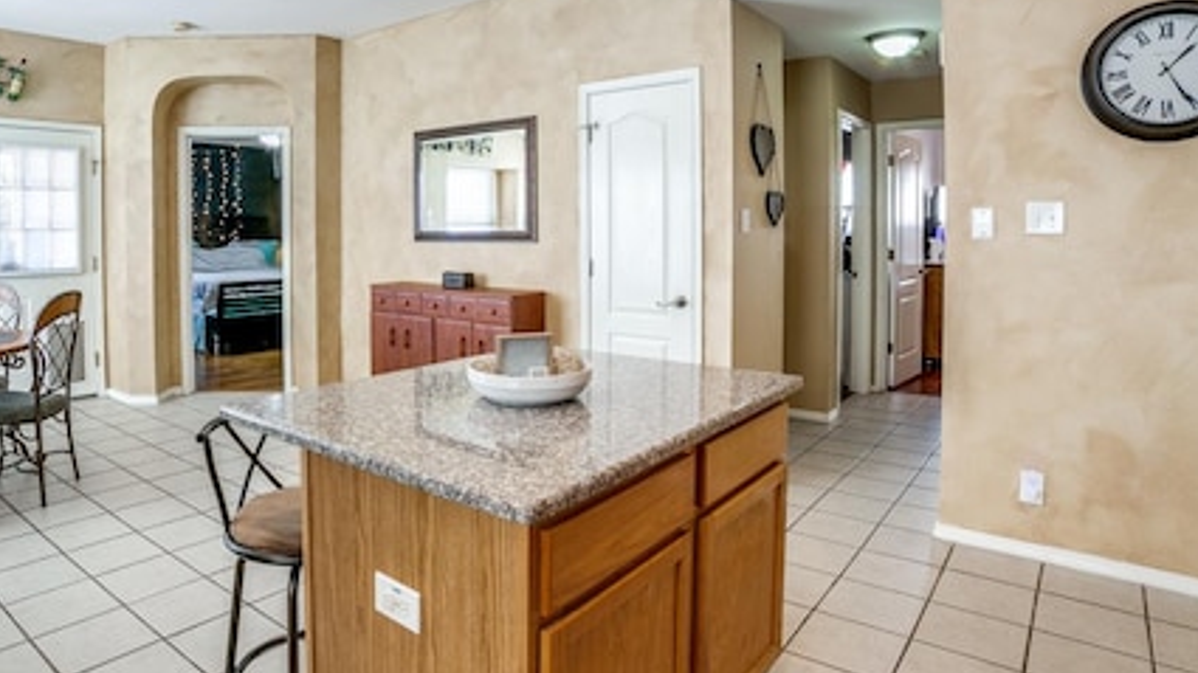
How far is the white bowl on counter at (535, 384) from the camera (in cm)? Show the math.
Edges: (469, 384), (591, 373)
True span ≈ 29.2 cm
Span in the image = √((591 − 469)² + (384 − 373)²) = 122 px
Focal length ≈ 770 px
Depth = focal length × true span ÷ span in the image = 770 × 29.2 ÷ 122 = 184.3 cm
